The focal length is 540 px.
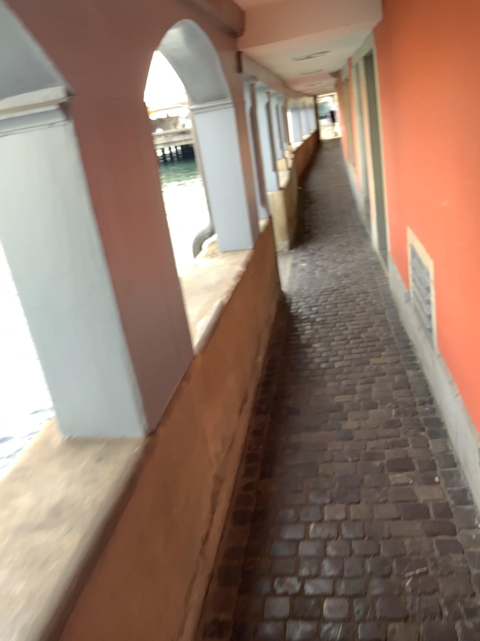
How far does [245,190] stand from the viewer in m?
3.65

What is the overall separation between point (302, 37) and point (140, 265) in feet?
8.84

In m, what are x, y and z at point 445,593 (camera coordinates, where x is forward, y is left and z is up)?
(1.73, -0.66, -0.90)

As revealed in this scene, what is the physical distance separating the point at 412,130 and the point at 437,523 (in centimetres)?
188

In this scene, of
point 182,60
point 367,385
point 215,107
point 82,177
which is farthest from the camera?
point 215,107

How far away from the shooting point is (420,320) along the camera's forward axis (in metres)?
2.81

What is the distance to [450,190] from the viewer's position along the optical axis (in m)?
2.08

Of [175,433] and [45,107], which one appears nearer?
[45,107]

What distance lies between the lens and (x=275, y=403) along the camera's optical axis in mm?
3135

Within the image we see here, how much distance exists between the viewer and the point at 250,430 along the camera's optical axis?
2.86 m

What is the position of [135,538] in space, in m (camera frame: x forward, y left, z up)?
(1.35, 0.26, -0.56)

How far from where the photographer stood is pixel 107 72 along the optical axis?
1484mm

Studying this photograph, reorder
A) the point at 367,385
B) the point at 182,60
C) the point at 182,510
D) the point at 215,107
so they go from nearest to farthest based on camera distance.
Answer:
the point at 182,510 → the point at 182,60 → the point at 367,385 → the point at 215,107

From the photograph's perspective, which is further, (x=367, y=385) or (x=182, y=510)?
(x=367, y=385)

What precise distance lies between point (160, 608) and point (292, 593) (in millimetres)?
547

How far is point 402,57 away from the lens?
267cm

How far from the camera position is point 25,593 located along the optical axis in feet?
3.49

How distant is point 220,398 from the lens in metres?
2.40

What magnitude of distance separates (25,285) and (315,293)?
11.8ft

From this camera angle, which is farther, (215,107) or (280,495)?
(215,107)

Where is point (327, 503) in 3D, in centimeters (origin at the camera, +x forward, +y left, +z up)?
(222, -37, -78)

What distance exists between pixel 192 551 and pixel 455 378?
4.37 feet

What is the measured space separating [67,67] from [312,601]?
1745 mm
